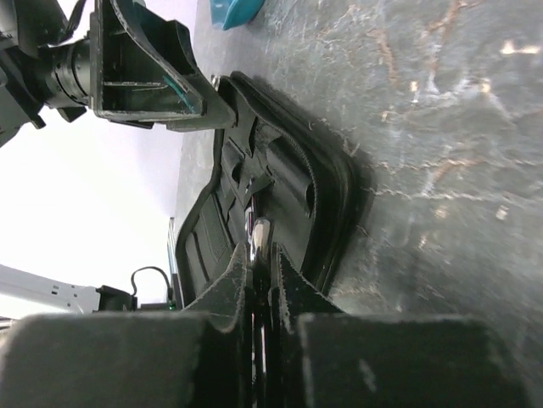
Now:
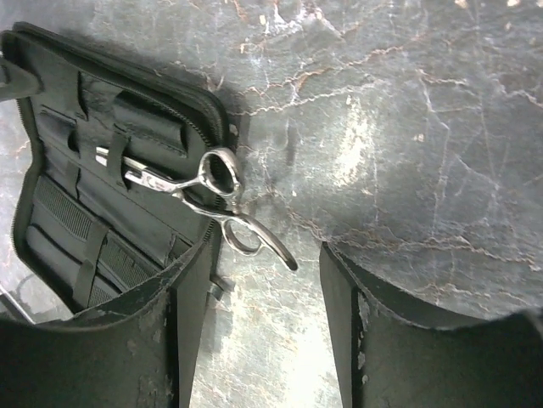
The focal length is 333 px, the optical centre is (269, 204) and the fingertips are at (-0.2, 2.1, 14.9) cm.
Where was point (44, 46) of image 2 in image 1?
[241, 90]
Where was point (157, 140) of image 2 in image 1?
[291, 191]
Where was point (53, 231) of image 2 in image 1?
[201, 243]
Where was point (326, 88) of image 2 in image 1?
[472, 188]
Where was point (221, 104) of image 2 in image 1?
[354, 173]
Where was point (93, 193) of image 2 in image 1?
[237, 222]
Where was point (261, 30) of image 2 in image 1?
[409, 98]
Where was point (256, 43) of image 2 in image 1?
[400, 113]
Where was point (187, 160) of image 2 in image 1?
[308, 219]
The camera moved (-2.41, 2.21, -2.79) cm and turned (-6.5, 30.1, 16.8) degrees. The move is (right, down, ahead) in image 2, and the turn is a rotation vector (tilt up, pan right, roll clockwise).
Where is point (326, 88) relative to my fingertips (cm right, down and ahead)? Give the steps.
Match in image 1: (472, 188)
Lens distortion: small
Corrected for the turn = (472, 188) rotated by (6.5, -30.1, -16.8) degrees = (264, 127)
Shift in x = 264 - 326 = -62 px
Pixels from centre = 264 - 269 = -5 px
Depth = (focal length * move right - pixels from centre * move ahead) / shift = (333 * (-2.41) - (-5) * (-2.79)) / (-62) = (-802.53 - 13.95) / (-62) = -816.48 / (-62) = 13.2 cm
Right of the camera = (x - centre x) * depth / focal length = (326 - 269) * 13.2 / 333 = 2.3 cm
Down from the camera = (y - centre y) * depth / focal length = (88 - 204) * 13.2 / 333 = -4.6 cm
Offset = (right, down, depth) - fingertips = (2.3, -4.6, 13.2) - (-0.2, 2.1, 14.9) = (2.5, -6.7, -1.7) cm
If I closed now, would that point be between the fingertips? no
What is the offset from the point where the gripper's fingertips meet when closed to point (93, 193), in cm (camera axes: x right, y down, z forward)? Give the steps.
Match in image 1: (237, 222)
Lens distortion: small
Corrected for the turn = (237, 222) rotated by (6.5, -30.1, -16.8) degrees = (37, 224)
Shift in x = 37 - 93 = -56 px
Pixels from centre = 37 - 269 = -232 px
Depth = (focal length * move right - pixels from centre * move ahead) / shift = (333 * (-2.41) - (-232) * (-2.79)) / (-56) = (-802.53 - 647.28) / (-56) = -1449.81 / (-56) = 25.9 cm
Right of the camera = (x - centre x) * depth / focal length = (93 - 269) * 25.9 / 333 = -13.7 cm
Down from the camera = (y - centre y) * depth / focal length = (193 - 204) * 25.9 / 333 = -0.9 cm
Offset = (right, down, depth) - fingertips = (-13.7, -0.9, 25.9) - (-0.2, 2.1, 14.9) = (-13.5, -3.0, 11.0) cm
If I closed now, would that point be between the fingertips? no
